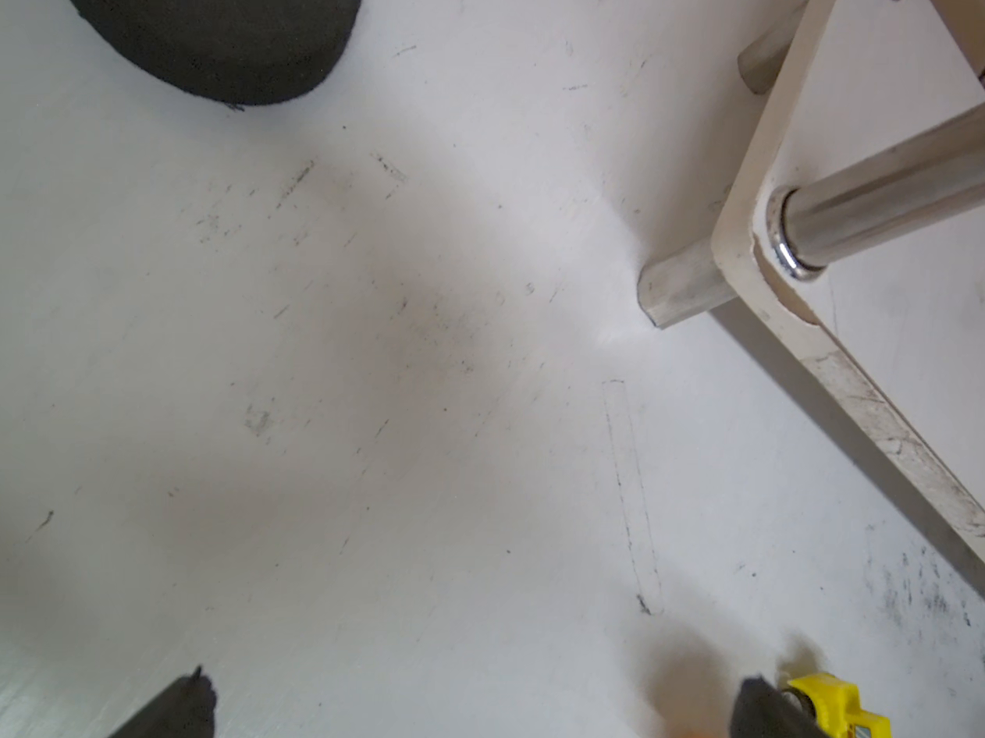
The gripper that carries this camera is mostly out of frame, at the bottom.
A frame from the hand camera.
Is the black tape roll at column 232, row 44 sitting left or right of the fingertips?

Left.

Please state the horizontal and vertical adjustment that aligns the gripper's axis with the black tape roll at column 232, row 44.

2.7 inches left and 4.3 inches up.

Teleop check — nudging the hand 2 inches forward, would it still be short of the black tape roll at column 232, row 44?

Yes.

